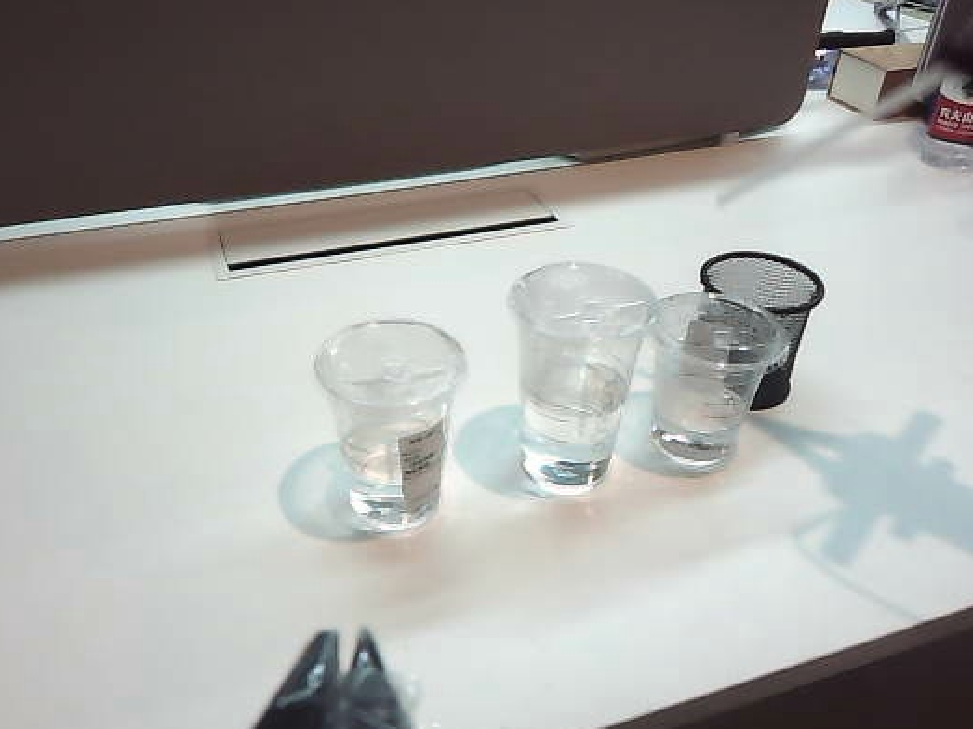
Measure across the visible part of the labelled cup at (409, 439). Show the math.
Physical size ≈ 14.1 cm
Edge pixels: (378, 320), (429, 516)
Size in the image = √((429 − 378)² + (516 − 320)²) = 203 px
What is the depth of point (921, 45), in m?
1.292
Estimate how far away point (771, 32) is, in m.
1.066
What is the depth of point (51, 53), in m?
0.829
